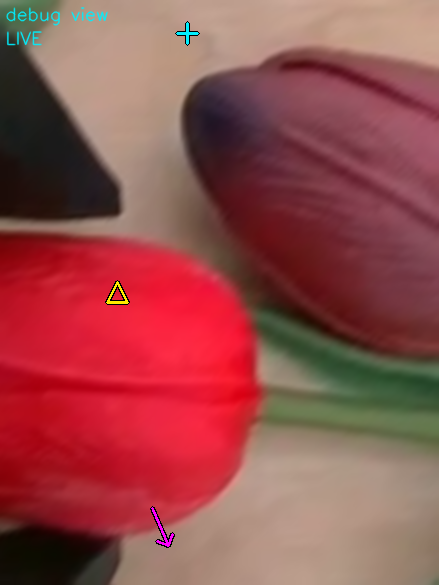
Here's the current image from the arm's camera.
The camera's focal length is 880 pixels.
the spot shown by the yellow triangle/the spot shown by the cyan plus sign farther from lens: spot shown by the cyan plus sign
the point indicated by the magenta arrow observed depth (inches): 4.6
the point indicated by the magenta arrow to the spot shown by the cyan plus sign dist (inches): 2.9
